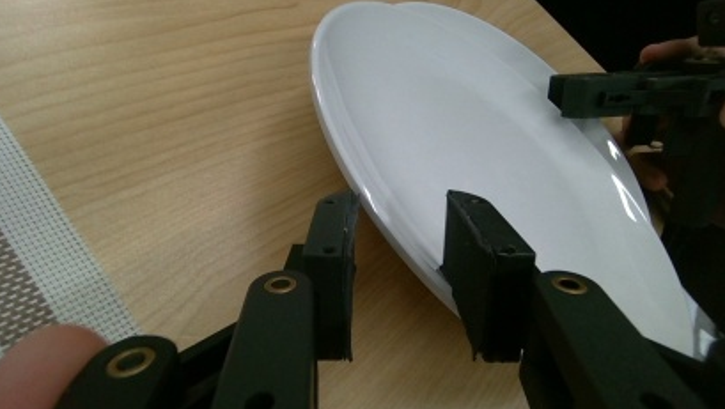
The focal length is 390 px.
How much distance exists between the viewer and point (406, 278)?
0.161 metres

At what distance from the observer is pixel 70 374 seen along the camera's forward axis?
0.052m

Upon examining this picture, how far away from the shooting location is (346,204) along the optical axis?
0.093m

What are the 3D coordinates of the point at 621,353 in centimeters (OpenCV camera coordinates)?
(3.5, 2.0, 5.1)

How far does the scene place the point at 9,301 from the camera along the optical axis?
98 mm

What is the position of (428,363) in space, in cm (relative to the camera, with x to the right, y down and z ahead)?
(2.5, 6.1, 14.6)

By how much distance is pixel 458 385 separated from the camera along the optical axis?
147mm

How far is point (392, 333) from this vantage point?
0.477 feet

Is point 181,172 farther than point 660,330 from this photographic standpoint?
No

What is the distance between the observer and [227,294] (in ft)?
0.413

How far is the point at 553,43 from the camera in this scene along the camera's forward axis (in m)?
0.400

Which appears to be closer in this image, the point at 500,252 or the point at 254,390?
the point at 254,390

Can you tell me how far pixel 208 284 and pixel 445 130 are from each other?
139 mm

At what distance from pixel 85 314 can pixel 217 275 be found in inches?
1.42

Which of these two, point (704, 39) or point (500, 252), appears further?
point (704, 39)

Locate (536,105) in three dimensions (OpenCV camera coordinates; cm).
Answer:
(11.1, -6.4, 24.4)

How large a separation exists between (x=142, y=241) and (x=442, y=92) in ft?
0.540

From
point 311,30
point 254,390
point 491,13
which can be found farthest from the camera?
point 491,13

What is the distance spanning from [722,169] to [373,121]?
0.744 feet

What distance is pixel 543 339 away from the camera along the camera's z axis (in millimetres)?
65

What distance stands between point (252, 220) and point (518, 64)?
0.202 metres

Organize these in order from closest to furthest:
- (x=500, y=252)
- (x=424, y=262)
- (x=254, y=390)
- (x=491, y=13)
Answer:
(x=254, y=390) → (x=500, y=252) → (x=424, y=262) → (x=491, y=13)

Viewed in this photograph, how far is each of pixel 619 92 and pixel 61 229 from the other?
0.869 feet
